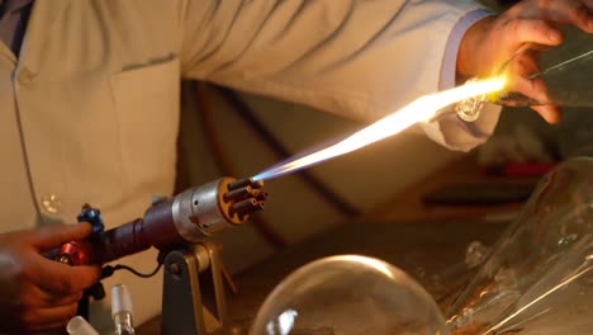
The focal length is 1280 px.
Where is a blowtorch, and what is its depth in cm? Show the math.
Location: (169, 221)
Endpoints: (57, 256), (265, 193)
Size in pixels = sqrt((265 - 57)**2 + (256 - 193)**2) = 217 px
Actual size ~ 22.4 cm
Depth = focal length * actual size / size in pixels = 1280 * 22.4 / 217 = 132.1 cm
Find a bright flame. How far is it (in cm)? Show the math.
Location: (388, 126)
Endpoints: (256, 179), (502, 78)
Size in pixels = sqrt((502 - 256)**2 + (179 - 78)**2) = 266 px
Actual size ~ 26.5 cm
Depth = focal length * actual size / size in pixels = 1280 * 26.5 / 266 = 127.5 cm
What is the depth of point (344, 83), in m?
1.784
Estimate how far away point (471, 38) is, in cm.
159.5
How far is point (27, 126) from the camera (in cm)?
164.0
